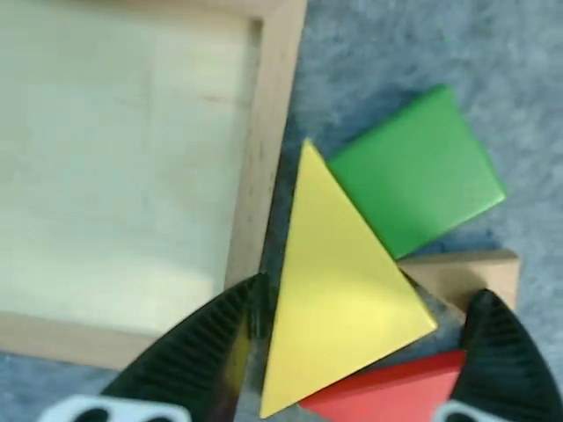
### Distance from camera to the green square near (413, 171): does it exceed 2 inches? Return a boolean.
true

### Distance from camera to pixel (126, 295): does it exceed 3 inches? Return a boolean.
true

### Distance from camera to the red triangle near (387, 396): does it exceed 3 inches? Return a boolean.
true

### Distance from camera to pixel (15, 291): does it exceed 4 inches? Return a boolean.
true

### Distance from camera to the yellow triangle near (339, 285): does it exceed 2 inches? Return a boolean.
true

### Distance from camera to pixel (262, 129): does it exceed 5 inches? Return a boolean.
false

